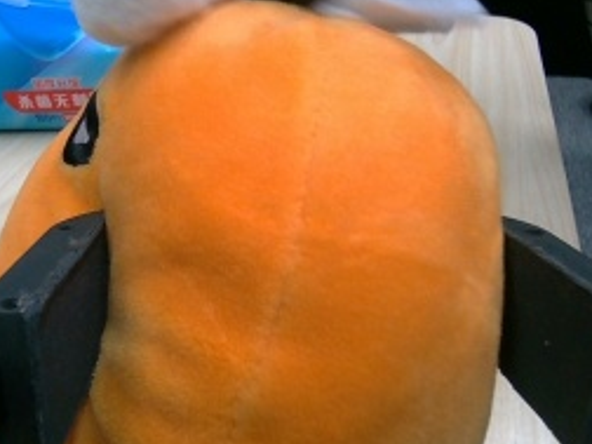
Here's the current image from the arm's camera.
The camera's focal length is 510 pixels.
- pixel (1, 59) distance to camera: 24.1 cm.
- further back: pixel (66, 69) or the orange plush toy at pixel (290, 254): Pixel (66, 69).
- distance camera to pixel (104, 12): 8.3 cm.
- estimated depth of pixel (276, 146): 6.7 cm.
